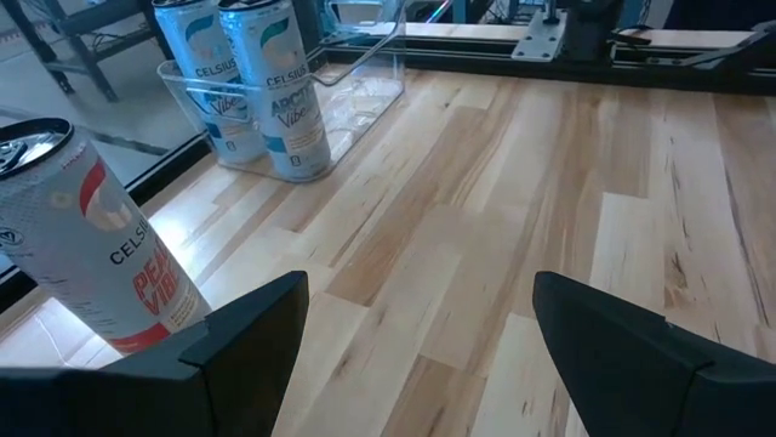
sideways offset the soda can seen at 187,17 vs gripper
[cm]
left: 17.9
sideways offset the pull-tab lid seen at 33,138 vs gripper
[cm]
left: 17.4
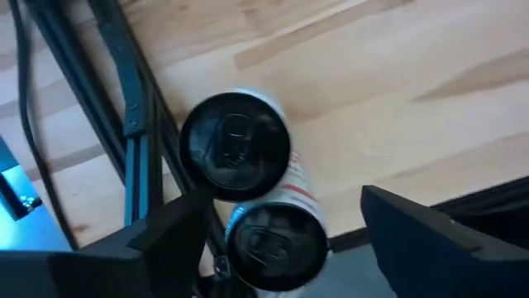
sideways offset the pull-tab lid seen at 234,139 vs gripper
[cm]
left: 2.6
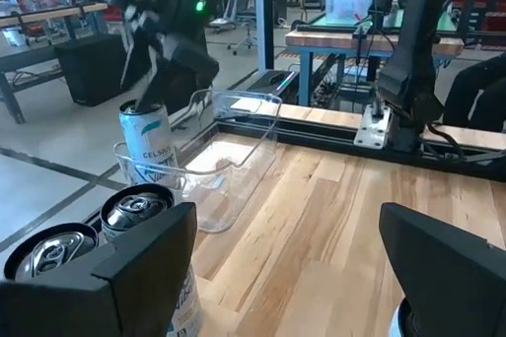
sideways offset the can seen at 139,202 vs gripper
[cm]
left: 10.6
